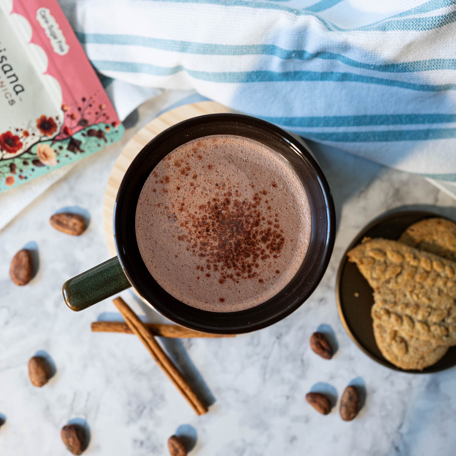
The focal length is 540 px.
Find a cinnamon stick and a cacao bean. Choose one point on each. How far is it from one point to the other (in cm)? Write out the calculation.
Cinnamon stick: at (154, 329), depth ≈ 31.8 cm
Cacao bean: at (68, 223), depth ≈ 31.3 cm
Gap in the image plane ≈ 8.0 cm
Depth gap = 31.8 - 31.3 = 0.5 cm
Straight-line distance = √(gap in the image plane² + depth gap²) = √(8.0² + 0.5²) = 8.0 cm
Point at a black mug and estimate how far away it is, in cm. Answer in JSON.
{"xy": [137, 268], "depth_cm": 24.8}
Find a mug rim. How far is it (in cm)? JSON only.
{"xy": [322, 255], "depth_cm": 24.7}
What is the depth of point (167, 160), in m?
0.254
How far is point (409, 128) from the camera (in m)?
0.296
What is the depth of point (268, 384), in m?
0.324
